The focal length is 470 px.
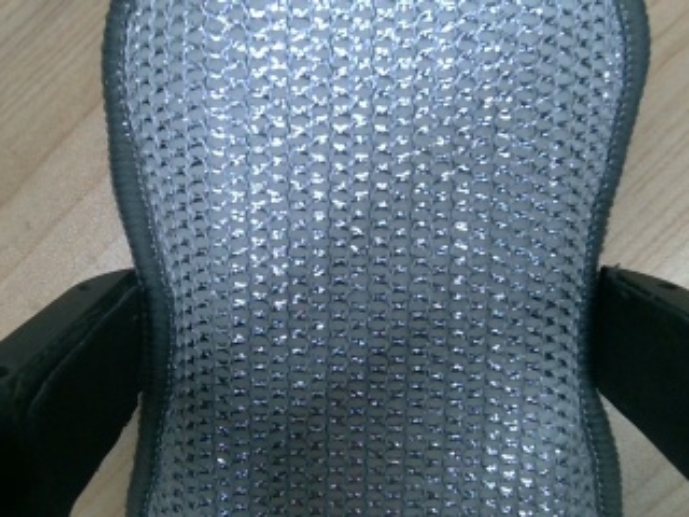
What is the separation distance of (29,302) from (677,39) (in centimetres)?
15.6

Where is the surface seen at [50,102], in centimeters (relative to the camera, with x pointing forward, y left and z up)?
(9.8, 6.4, 3.4)

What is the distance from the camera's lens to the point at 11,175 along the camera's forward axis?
0.323ft

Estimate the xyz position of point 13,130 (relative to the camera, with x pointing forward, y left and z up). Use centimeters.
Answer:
(9.8, 7.3, 2.8)

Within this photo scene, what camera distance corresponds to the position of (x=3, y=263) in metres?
0.100

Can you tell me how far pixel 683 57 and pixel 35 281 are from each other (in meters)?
0.152

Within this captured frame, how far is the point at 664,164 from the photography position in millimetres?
109

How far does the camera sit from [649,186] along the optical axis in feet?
0.358

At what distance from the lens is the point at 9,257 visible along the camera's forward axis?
3.94 inches

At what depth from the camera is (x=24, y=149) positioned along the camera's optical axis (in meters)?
0.098

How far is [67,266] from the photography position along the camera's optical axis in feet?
0.331

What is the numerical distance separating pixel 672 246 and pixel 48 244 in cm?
14.1

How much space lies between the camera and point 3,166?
98mm

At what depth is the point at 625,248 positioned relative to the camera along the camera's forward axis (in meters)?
0.110

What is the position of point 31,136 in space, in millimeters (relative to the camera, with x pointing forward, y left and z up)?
(98, 69, 27)
